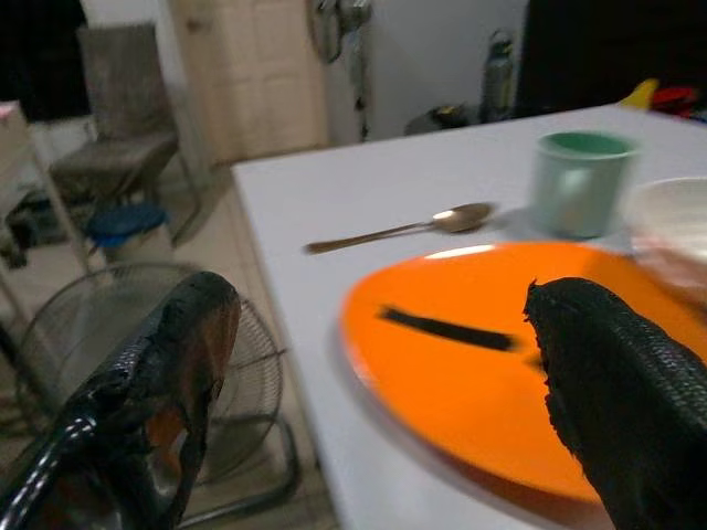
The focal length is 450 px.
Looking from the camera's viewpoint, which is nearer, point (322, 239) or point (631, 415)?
point (631, 415)

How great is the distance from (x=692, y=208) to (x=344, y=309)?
28.5cm

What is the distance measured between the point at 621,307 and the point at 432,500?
0.180 metres

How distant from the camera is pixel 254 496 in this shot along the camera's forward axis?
0.901 m

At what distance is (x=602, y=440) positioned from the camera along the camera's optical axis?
0.073 meters

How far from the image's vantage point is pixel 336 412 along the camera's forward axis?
0.267 metres

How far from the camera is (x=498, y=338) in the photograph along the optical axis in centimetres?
30.3

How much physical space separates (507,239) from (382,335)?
0.188m

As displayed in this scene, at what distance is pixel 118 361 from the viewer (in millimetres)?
64

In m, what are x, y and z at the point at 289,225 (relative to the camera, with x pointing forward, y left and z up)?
(0.492, 0.071, 0.038)

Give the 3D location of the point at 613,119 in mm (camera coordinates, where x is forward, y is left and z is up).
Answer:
(781, -455, 248)

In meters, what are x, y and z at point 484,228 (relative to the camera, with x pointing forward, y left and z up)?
(0.449, -0.131, 0.033)

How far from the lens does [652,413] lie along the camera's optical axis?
0.202 feet

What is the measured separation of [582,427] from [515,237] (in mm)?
372

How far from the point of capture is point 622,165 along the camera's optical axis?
381 millimetres

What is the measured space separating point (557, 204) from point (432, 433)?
265 mm

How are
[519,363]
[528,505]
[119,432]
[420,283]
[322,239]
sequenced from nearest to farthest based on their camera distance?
[119,432] → [528,505] → [519,363] → [420,283] → [322,239]

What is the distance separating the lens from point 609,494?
0.237 feet

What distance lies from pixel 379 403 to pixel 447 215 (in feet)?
0.788

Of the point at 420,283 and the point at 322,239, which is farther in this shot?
the point at 322,239

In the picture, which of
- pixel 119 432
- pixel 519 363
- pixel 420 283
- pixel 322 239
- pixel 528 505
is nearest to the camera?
pixel 119 432

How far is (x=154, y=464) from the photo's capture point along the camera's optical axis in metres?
0.061
